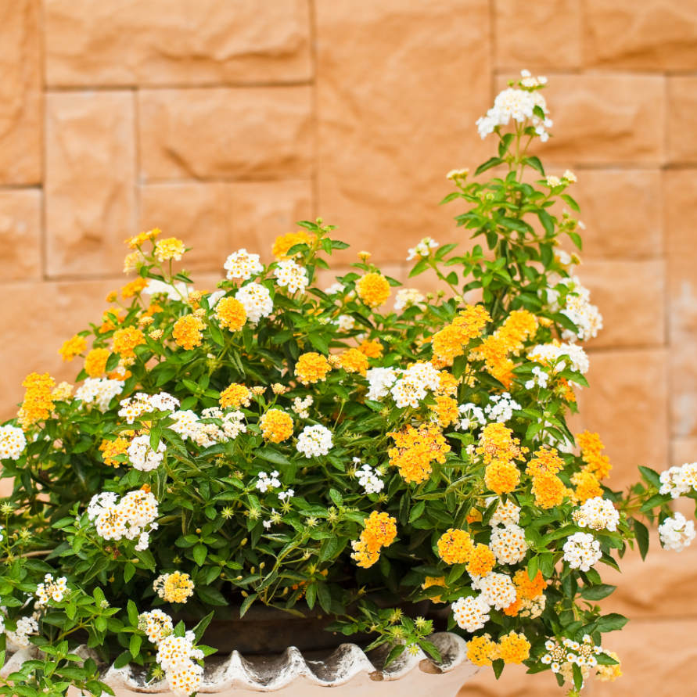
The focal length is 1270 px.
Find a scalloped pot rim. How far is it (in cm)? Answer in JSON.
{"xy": [276, 670], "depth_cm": 93.2}
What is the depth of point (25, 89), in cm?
160.5
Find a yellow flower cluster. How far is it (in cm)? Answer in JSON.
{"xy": [418, 451], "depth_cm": 90.2}
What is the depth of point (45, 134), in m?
1.61
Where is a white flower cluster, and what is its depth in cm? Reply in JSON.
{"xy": [517, 109], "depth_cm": 108.8}
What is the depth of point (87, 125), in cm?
161.1
